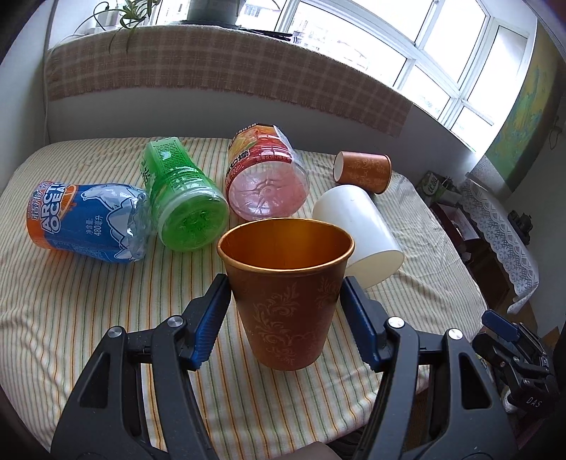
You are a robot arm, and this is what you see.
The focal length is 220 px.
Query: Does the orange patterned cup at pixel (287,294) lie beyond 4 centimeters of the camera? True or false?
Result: True
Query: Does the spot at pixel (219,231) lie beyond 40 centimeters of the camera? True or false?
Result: False
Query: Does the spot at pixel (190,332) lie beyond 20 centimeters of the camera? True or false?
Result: False
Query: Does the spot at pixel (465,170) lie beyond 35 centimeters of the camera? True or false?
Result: True
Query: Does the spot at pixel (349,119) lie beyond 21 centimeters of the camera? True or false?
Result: True
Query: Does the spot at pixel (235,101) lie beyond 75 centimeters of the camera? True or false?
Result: False
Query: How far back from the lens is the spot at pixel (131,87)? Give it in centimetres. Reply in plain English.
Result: Roughly 28.3 centimeters.
